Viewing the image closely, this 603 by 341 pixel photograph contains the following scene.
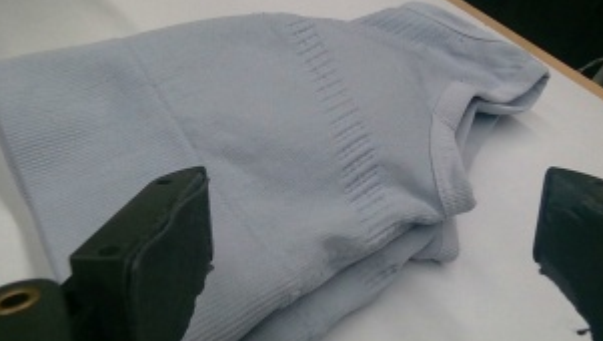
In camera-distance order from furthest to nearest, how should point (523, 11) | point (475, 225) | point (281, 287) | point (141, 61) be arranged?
point (523, 11)
point (475, 225)
point (141, 61)
point (281, 287)

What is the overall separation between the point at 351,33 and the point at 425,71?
0.139 ft

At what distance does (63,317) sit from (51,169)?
11.6cm

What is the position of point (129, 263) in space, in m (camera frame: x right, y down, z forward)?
(-0.024, 0.013, 0.064)

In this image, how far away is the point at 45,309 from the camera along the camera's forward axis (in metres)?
0.06

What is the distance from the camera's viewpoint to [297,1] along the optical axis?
0.36m

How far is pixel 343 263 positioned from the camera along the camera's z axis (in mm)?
153

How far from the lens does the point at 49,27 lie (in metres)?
0.25

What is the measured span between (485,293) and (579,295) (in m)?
0.11

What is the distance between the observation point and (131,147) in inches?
6.56

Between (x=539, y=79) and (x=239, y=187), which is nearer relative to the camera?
(x=239, y=187)

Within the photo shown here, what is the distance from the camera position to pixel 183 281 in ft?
0.27

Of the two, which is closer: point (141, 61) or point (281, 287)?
point (281, 287)

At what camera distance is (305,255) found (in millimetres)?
143

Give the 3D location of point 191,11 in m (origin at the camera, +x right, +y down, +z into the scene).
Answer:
(-0.074, -0.109, 0.301)

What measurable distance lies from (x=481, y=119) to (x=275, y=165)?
17.3 centimetres

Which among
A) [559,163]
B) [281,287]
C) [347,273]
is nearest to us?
[281,287]

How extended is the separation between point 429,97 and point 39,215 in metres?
0.16

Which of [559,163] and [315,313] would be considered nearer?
[315,313]

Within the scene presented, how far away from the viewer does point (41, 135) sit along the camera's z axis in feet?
0.54

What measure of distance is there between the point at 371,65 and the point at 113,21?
0.16 metres

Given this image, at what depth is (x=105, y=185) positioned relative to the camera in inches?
6.16

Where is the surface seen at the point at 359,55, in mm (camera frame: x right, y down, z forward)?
(28, -55, 206)
